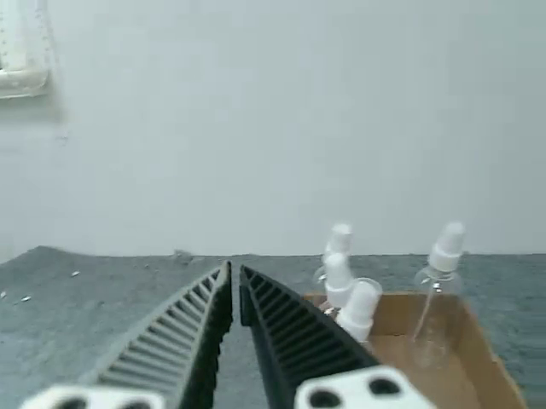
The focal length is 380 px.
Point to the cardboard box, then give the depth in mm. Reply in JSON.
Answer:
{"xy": [392, 320], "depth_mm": 444}

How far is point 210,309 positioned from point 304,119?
0.473 metres

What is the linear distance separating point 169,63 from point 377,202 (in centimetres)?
36.4

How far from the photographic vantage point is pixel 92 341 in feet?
1.515

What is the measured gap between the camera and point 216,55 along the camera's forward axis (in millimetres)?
532

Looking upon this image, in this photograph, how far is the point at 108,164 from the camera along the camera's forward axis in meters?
0.643

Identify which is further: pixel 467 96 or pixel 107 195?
pixel 107 195

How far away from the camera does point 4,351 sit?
0.455 meters

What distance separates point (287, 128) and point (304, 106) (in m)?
0.040

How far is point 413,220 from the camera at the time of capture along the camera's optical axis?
1.899ft

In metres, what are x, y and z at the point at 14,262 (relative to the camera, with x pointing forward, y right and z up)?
(0.656, -0.437, -0.091)

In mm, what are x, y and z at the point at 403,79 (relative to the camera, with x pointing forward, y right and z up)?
(489, 167, 164)

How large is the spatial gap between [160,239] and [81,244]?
0.527 ft

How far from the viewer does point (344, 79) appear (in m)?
0.507

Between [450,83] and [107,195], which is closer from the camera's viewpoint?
[450,83]

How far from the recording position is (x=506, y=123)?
0.486m

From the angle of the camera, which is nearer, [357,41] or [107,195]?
[357,41]

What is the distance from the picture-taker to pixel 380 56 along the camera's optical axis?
1.583ft
